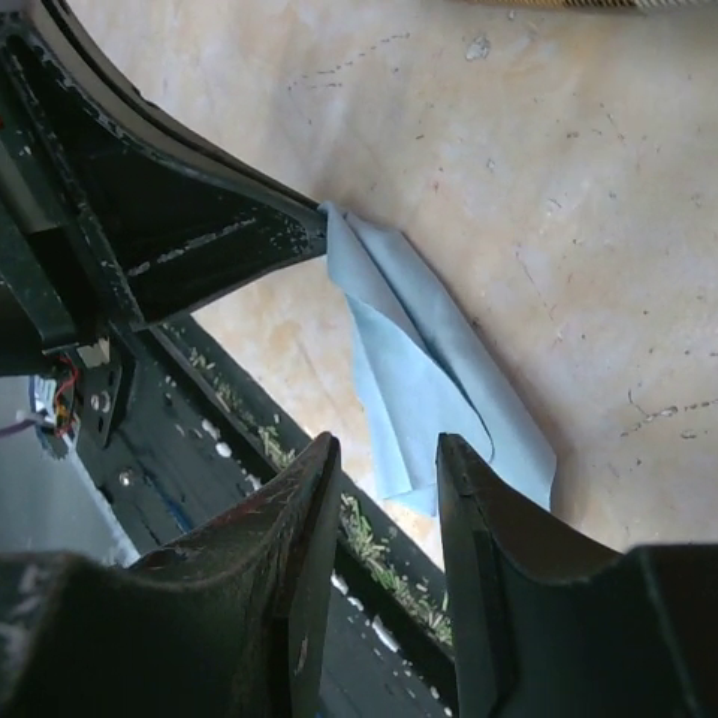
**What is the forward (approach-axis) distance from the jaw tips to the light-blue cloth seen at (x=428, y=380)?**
4.7 centimetres

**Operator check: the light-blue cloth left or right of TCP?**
Right

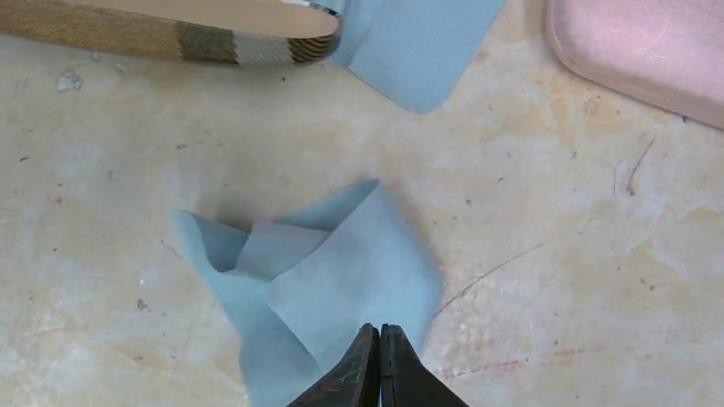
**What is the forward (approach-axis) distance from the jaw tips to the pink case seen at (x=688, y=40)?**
9.5 centimetres

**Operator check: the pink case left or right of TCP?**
Right

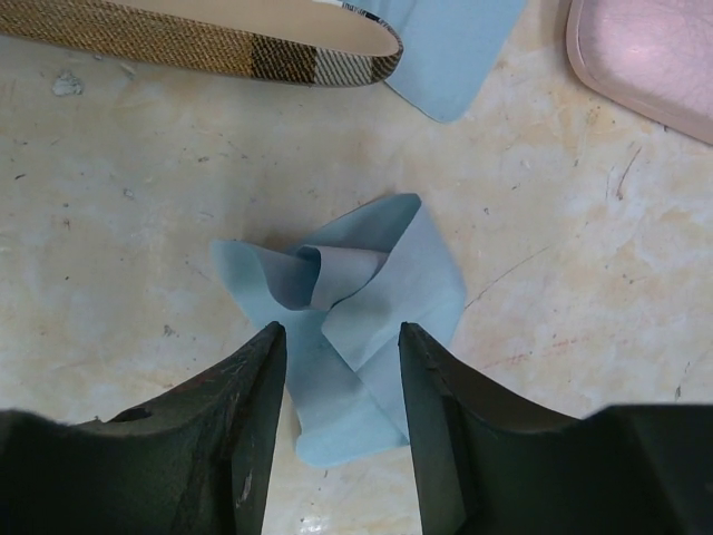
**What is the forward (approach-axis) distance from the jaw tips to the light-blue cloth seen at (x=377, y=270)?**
1.5 centimetres

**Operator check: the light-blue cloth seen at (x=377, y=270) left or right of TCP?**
Right

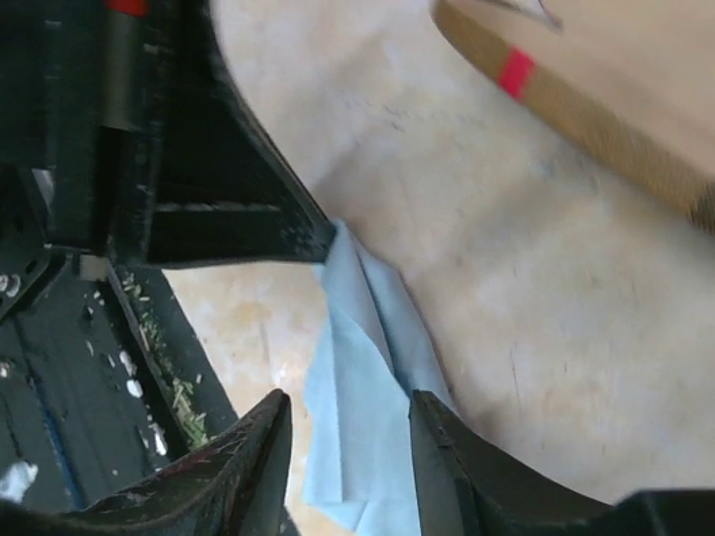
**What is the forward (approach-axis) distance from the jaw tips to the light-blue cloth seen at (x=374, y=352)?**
4.8 centimetres

